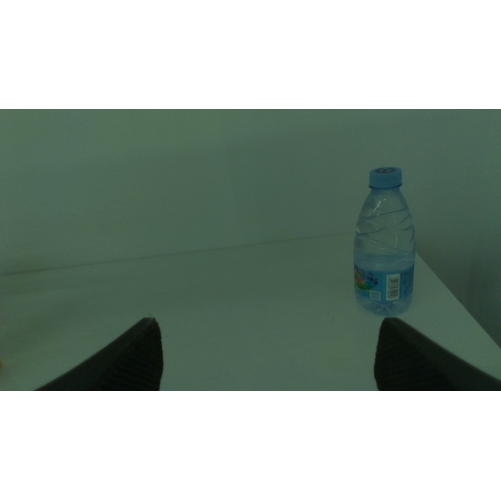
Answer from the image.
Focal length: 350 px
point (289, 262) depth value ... 57 centimeters
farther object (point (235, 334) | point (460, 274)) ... Point (460, 274)
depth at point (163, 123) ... 57 centimeters
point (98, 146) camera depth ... 59 centimeters
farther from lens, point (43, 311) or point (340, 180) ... Point (340, 180)
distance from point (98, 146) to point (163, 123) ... 12 centimeters
